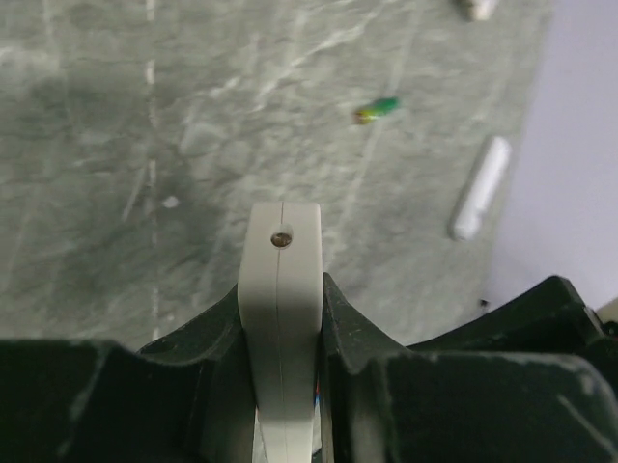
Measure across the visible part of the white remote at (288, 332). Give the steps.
Actual size ≈ 1.8 cm
Edges: (245, 332), (319, 332)
Apparent size = 319 − 245 = 74 px
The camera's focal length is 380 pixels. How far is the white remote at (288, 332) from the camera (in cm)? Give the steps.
Distance = focal length × actual size / apparent size = 380 × 1.8 / 74 = 9.2 cm
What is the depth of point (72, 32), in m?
0.132
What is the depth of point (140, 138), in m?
0.160
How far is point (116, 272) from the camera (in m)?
0.168
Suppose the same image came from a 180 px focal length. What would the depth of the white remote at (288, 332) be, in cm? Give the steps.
Distance = focal length × actual size / apparent size = 180 × 1.8 / 74 = 4.4 cm
